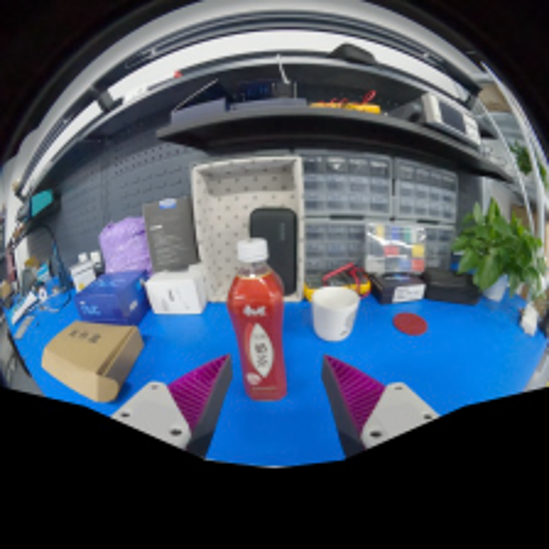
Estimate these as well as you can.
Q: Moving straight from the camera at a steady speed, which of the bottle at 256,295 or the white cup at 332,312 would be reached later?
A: the white cup
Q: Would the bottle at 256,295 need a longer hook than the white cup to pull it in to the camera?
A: no
